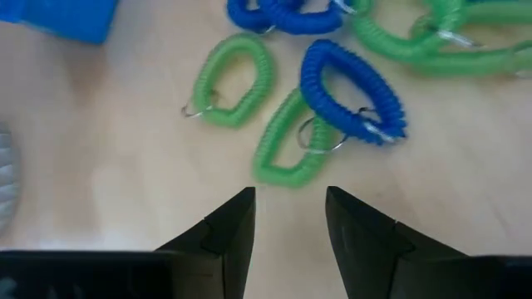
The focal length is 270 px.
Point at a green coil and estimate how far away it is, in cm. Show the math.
Position in the image: (241, 44)
Endpoints: (213, 123), (258, 38)
Span in pixels = sqrt((258 - 213)**2 + (123 - 38)**2) = 96 px
True span ~ 5.4 cm
Depth = focal length * true span / span in pixels = 270 * 5.4 / 96 = 15.2 cm
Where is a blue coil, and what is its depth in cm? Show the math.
Position in the image: (324, 53)
Endpoints: (303, 59), (405, 135)
Span in pixels = sqrt((405 - 303)**2 + (135 - 59)**2) = 127 px
True span ~ 5.8 cm
Depth = focal length * true span / span in pixels = 270 * 5.8 / 127 = 12.3 cm
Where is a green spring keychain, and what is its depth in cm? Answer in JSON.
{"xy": [510, 59], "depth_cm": 10.2}
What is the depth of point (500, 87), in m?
0.109
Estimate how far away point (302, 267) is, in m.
0.132
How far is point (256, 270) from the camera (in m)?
0.141
